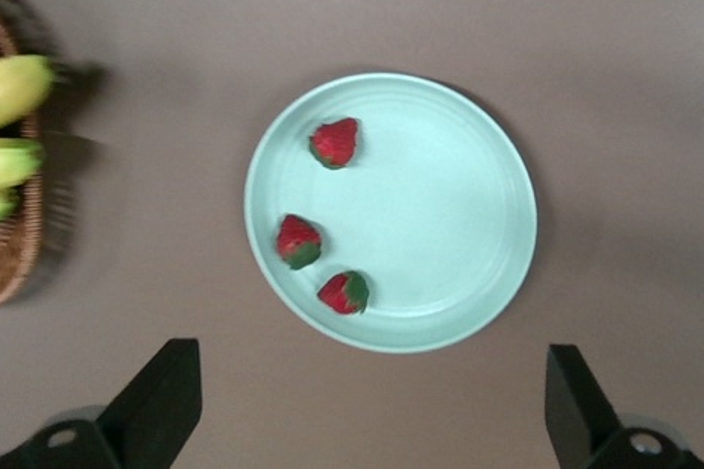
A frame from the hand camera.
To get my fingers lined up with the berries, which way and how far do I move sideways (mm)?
69 mm left
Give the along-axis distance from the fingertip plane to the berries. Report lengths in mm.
247 mm
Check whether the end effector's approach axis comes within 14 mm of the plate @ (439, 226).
No
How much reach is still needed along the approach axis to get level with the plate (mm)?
249 mm
